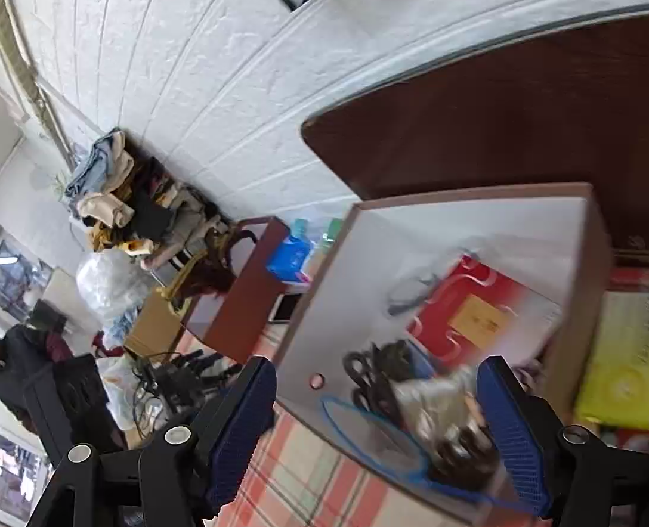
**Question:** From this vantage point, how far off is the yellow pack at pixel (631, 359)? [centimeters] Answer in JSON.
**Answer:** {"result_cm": 19.8}

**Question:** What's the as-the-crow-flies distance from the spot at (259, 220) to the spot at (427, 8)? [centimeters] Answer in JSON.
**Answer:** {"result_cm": 63.0}

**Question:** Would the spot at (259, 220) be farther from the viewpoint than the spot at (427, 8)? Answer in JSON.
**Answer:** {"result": true}

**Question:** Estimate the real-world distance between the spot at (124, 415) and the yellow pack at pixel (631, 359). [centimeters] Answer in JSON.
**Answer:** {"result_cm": 154.4}

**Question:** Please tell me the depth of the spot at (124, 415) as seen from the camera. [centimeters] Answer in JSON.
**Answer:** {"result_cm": 121.7}

